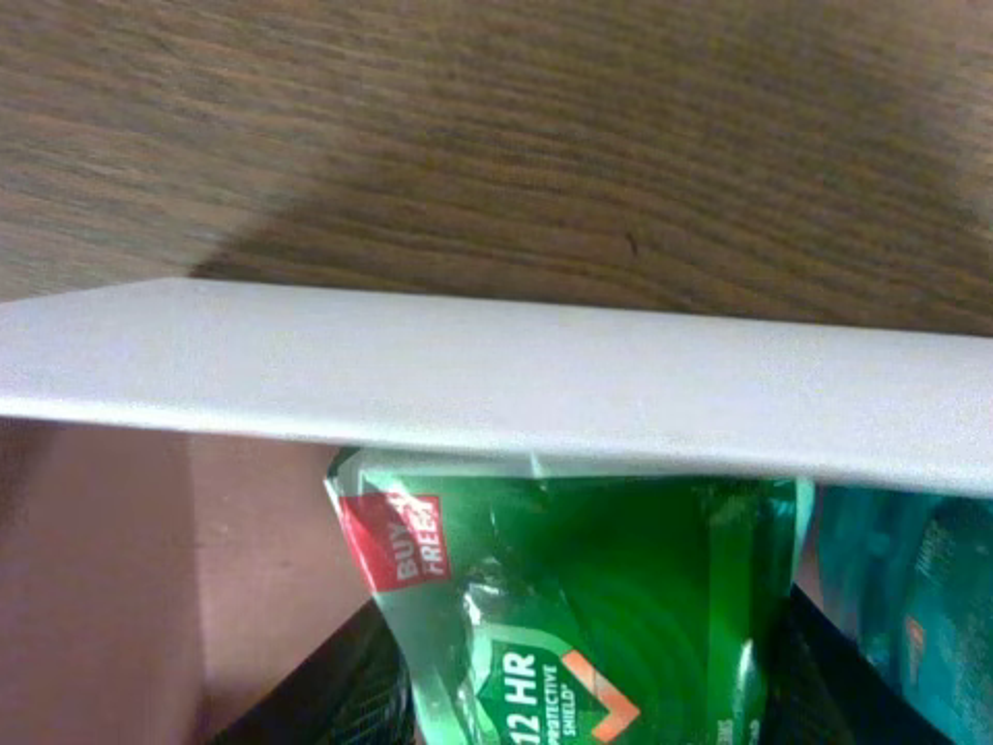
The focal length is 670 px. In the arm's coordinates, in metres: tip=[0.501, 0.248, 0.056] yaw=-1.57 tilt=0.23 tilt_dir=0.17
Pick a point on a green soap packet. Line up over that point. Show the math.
Green soap packet: pixel (580, 601)
Where the gripper would land: (551, 617)
Error right in the picture ≈ 0.004 m
Error up in the picture ≈ 0.015 m
Picture right, in the arm's axes = (cos(yaw), sin(yaw)) = (cos(-1.57), sin(-1.57)) = (0.001, -1.000)
Picture up, in the arm's axes = (-sin(yaw), cos(yaw)) = (1.000, 0.001)
Move = error right × picture right + error up × picture up = 0.004 × (0.001, -1.000) + 0.015 × (1.000, 0.001) = (0.015, -0.004) m
Goal = tip + move = (0.501, 0.248) + (0.015, -0.004) = (0.516, 0.244) m
Distance to move = √(0.015² + (-0.004)²) = 0.016 m
Already lined up (within 0.02 m)? 0.016 < 0.02, so yes
